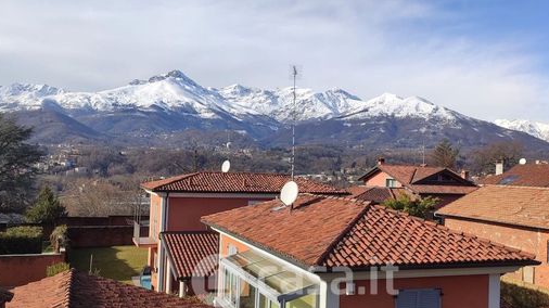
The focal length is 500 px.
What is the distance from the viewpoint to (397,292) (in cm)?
801

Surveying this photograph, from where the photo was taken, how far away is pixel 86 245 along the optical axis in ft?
121

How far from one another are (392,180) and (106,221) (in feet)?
84.0

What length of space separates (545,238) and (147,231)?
68.4 feet

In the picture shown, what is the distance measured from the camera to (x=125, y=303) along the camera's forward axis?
1029 centimetres

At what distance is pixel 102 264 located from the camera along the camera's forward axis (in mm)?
29694

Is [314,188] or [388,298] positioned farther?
[314,188]

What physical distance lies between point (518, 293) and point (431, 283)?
10760 mm

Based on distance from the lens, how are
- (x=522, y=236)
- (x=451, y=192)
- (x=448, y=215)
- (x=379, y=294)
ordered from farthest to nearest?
(x=451, y=192)
(x=448, y=215)
(x=522, y=236)
(x=379, y=294)

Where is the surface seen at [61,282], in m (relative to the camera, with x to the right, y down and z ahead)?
(-4.59, 2.78, 10.93)

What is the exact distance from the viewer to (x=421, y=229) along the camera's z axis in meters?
9.33

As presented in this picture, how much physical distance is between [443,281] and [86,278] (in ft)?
26.1

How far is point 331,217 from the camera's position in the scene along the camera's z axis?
1019 cm

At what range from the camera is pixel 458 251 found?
843 cm

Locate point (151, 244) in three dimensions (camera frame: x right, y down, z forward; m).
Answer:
(-6.06, 4.48, 24.82)

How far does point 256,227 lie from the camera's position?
1103cm

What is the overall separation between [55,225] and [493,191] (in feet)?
99.7

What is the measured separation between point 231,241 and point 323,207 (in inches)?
102

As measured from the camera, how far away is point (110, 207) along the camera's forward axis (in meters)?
52.9

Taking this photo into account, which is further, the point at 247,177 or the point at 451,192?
the point at 451,192

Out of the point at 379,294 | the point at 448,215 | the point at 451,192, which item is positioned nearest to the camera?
the point at 379,294

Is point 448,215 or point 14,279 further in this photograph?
point 448,215

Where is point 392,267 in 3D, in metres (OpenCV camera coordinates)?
(1.85, 1.78, 7.73)
